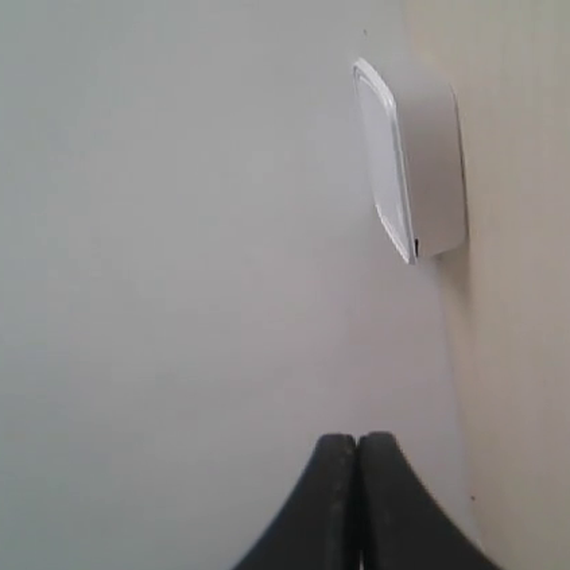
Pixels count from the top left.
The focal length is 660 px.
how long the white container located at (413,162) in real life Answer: 18.5 cm
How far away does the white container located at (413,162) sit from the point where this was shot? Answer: 59.9 cm
